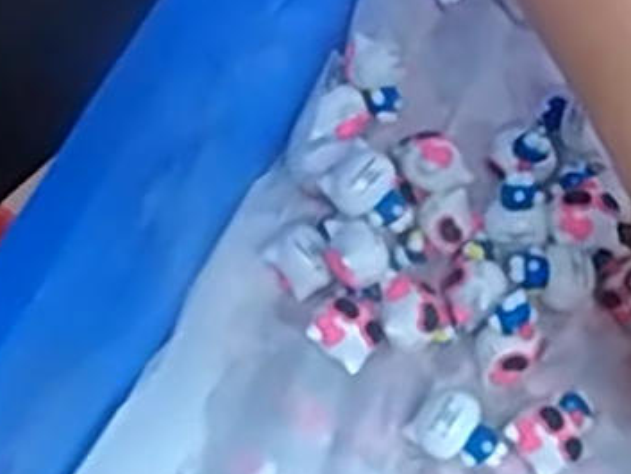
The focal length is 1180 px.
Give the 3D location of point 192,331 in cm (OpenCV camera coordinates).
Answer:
(-4.5, 3.5, 43.5)

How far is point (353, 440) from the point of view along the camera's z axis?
0.42 metres

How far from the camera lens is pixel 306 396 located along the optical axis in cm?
43.3

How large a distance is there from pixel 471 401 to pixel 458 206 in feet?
0.25

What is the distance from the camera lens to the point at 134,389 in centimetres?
42.1

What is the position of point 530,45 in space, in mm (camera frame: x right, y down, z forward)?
(89, -79, 488)

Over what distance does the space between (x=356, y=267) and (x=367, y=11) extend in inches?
4.30

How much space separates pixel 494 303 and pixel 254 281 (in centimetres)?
9.1

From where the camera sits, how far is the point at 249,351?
0.44 m

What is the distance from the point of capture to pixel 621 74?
326mm

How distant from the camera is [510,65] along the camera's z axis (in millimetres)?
484

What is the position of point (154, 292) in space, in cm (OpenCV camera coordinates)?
(-5.9, 2.1, 43.8)

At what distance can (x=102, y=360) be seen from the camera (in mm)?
424

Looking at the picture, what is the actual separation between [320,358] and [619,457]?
115mm

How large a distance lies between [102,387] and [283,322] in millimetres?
71

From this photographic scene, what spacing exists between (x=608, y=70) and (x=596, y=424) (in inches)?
5.94

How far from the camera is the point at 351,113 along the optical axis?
46.4cm

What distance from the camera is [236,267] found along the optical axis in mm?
447
